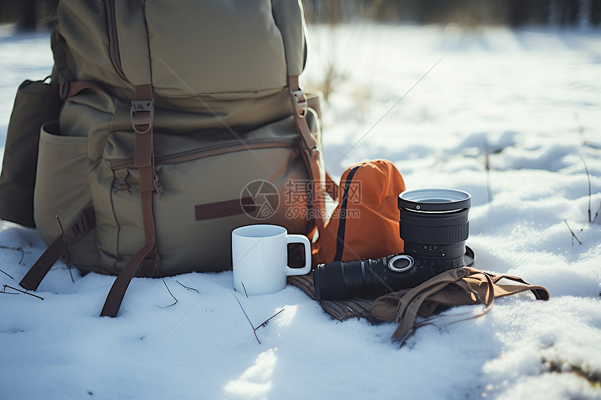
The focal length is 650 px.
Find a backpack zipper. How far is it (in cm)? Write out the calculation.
Pixel: (207, 151)
Edges: (110, 165), (296, 140)
Apparent span = √((296 − 110)² + (165 − 140)²) = 188 px
Real span ≈ 29.5 cm
Distance = focal length × real span ÷ apparent span = 650 × 29.5 ÷ 188 = 102.0 cm
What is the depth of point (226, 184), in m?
1.034
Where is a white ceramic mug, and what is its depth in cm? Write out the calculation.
Pixel: (264, 258)
Edges: (233, 270), (308, 241)
Apparent span = √((308 − 233)² + (270 − 241)²) = 80 px
Real span ≈ 12.0 cm
Distance = focal length × real span ÷ apparent span = 650 × 12.0 ÷ 80 = 97.5 cm
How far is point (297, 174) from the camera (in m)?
1.091
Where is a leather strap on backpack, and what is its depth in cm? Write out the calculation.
Pixel: (146, 199)
Edges: (114, 316), (150, 84)
Apparent span = √((150 − 114)² + (316 − 84)²) = 235 px
Real span ≈ 35.7 cm
Distance = focal length × real span ÷ apparent span = 650 × 35.7 ÷ 235 = 98.7 cm
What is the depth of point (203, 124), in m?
1.047
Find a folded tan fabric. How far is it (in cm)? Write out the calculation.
Pixel: (446, 297)
Edges: (372, 313), (544, 288)
Apparent span = √((544 − 372)² + (313 − 288)²) = 174 px
Real span ≈ 23.7 cm
Distance = focal length × real span ÷ apparent span = 650 × 23.7 ÷ 174 = 88.5 cm
